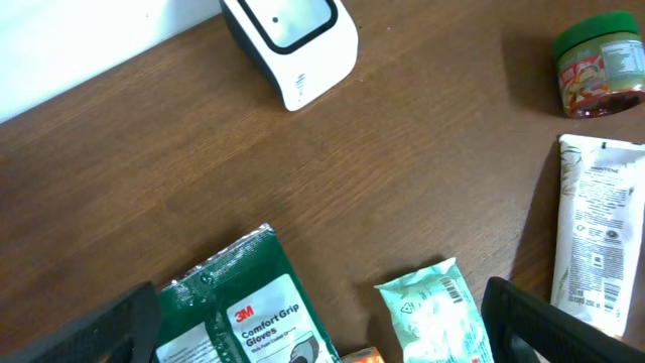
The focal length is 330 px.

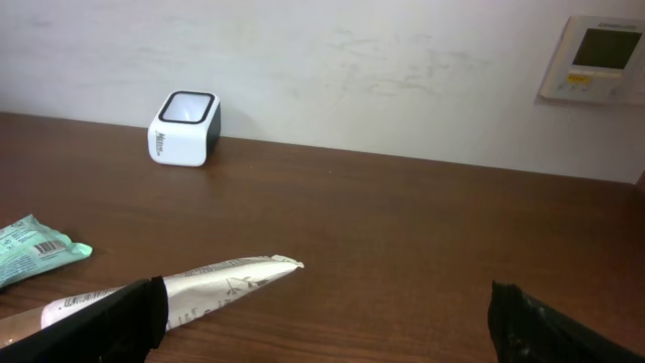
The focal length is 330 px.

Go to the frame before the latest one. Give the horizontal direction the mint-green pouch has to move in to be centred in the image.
Left.
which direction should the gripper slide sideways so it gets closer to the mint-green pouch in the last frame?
Left.
